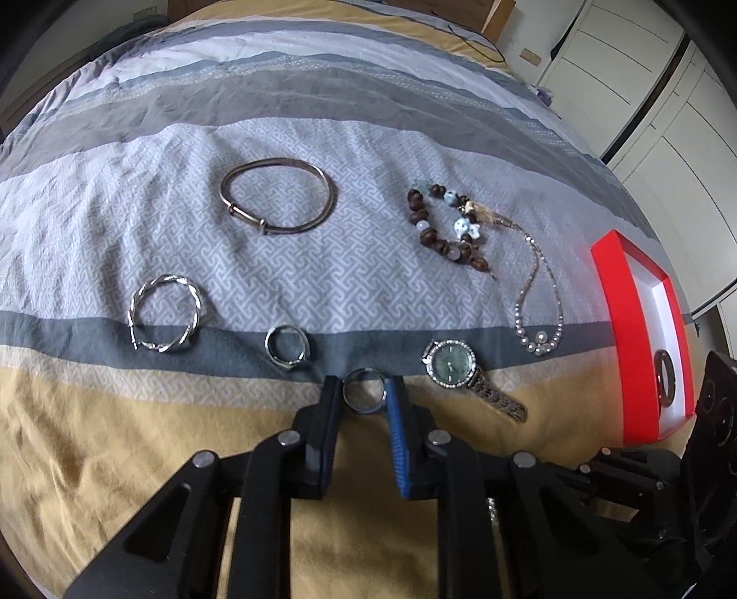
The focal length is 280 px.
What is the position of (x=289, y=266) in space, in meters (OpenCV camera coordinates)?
(-0.036, -0.021, 0.132)

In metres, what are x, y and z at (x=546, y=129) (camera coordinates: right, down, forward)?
(0.370, -0.368, 0.397)

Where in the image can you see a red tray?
[638, 332]

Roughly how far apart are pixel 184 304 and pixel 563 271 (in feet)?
0.862

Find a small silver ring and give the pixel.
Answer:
(364, 390)

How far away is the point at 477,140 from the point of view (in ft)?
0.817

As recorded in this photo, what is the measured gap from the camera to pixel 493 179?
21.8cm

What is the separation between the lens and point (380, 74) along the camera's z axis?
29.2 cm

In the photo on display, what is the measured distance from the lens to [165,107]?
0.181 meters

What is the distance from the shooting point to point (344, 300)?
13.0 centimetres

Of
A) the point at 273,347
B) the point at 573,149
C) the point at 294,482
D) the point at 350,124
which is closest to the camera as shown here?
the point at 294,482

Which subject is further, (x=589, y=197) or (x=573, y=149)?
(x=573, y=149)

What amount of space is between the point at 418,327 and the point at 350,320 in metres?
0.033

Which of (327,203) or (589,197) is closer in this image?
(327,203)

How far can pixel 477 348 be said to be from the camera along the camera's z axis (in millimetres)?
138

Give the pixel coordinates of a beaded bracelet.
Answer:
(445, 226)

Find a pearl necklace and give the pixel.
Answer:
(539,314)

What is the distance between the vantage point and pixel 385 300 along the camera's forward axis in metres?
0.135

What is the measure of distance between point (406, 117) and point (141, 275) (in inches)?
10.19

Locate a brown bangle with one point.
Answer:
(667, 378)

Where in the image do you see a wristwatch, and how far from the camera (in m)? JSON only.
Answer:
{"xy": [465, 373], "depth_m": 0.127}

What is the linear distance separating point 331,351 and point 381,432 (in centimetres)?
4.1

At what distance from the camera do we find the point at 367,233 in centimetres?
15.0
